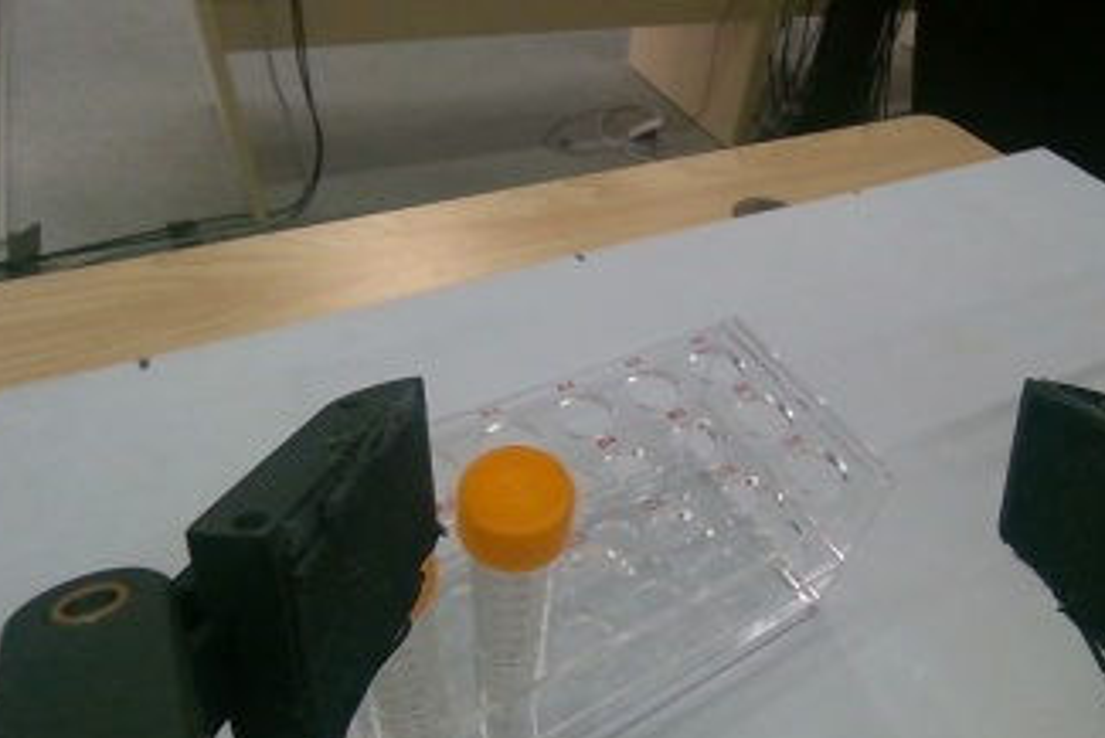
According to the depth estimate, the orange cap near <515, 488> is 5 inches from the camera.
